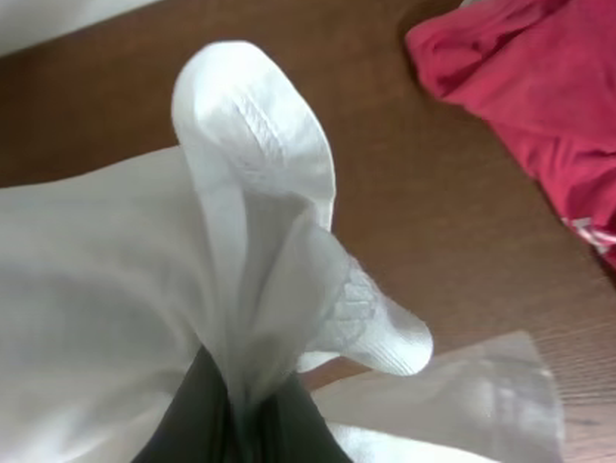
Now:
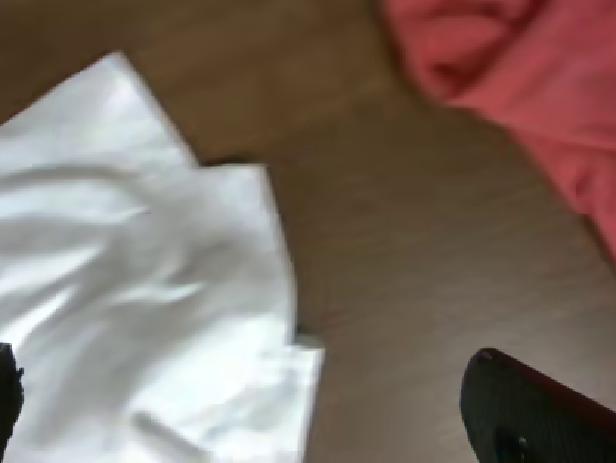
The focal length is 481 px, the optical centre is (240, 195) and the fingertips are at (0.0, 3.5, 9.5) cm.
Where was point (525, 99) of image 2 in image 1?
[493, 100]
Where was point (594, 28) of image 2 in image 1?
[539, 59]
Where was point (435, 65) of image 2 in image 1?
[437, 77]
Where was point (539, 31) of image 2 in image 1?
[503, 59]
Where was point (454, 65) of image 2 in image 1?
[448, 78]
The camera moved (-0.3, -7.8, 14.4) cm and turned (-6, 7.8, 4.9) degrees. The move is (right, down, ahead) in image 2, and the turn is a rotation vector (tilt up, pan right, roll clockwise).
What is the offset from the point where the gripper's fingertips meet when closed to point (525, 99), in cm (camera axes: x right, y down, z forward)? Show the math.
Same point in image 1: (493, 100)
Lens distortion: small
Corrected for the turn = (493, 100) rotated by (6, -7.8, -4.9) degrees = (410, 35)
Parallax in x = 410 - 525 = -115 px
Pixels from centre = 410 - 240 = 170 px
Depth = (focal length * move right - pixels from centre * move ahead) / parallax = (481 * (-0.3) - 170 * 14.4) / (-115) = (-144.3 - 2448) / (-115) = -2592.3 / (-115) = 22.5 cm
Right of the camera = (x - centre x) * depth / focal length = (525 - 240) * 22.5 / 481 = 13.3 cm
Down from the camera = (y - centre y) * depth / focal length = (99 - 195) * 22.5 / 481 = -4.5 cm
Offset = (right, down, depth) - fingertips = (13.3, -4.5, 22.5) - (0.0, 3.5, 9.5) = (13.3, -8.0, 13.0) cm
Would closing now pinch that exact spot? no
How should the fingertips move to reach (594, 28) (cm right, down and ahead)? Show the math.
Same point in image 1: (539, 59)
Lens distortion: small
Corrected for the turn = (539, 59) rotated by (6, -7.8, -4.9) degrees = (450, -7)
Parallax in x = 450 - 594 = -144 px
Pixels from centre = 450 - 240 = 210 px
Depth = (focal length * move right - pixels from centre * move ahead) / parallax = (481 * (-0.3) - 210 * 14.4) / (-144) = (-144.3 - 3024) / (-144) = -3168.3 / (-144) = 22.0 cm
Right of the camera ≈ 16.4 cm
Down from the camera ≈ -7.7 cm
Offset = (right, down, depth) - fingertips = (16.4, -7.7, 22.0) - (0.0, 3.5, 9.5) = (16.4, -11.2, 12.5) cm
Would closing now pinch that exact spot? no
